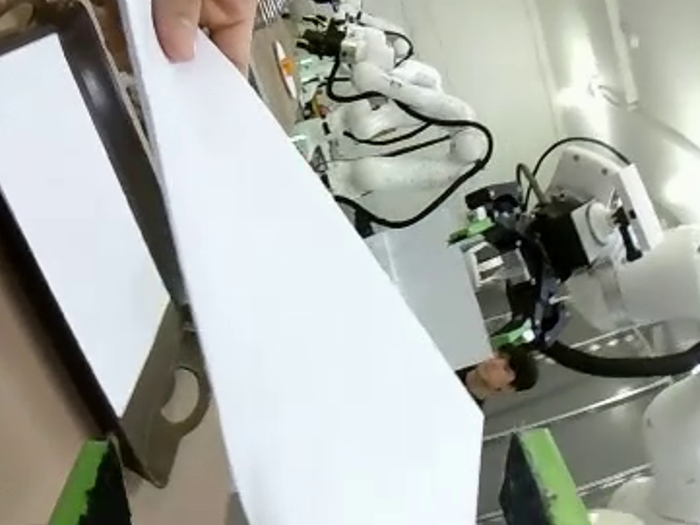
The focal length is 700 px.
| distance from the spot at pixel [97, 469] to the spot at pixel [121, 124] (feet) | 2.0 |
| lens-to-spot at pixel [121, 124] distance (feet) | 2.2 |
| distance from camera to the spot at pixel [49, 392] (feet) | 1.5 |
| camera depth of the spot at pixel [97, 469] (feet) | 0.4 |
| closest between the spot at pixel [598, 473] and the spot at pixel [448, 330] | spot at pixel [448, 330] |
